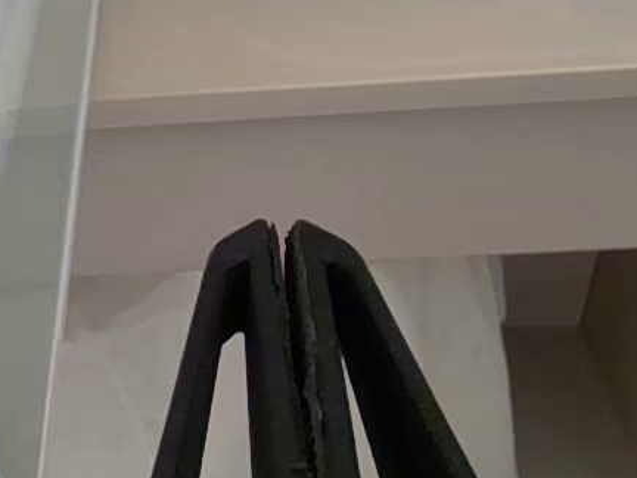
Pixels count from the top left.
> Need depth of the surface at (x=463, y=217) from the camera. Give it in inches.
Looks like 18.3 inches.
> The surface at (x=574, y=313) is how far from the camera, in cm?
Maybe 100.1 centimeters.
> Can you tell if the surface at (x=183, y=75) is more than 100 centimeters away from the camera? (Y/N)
N.
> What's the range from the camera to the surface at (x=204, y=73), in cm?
It's roughly 41.6 centimeters from the lens.
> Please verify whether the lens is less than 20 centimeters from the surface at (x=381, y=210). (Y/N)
N.
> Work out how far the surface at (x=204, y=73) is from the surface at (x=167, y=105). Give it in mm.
Approximately 24 millimeters.
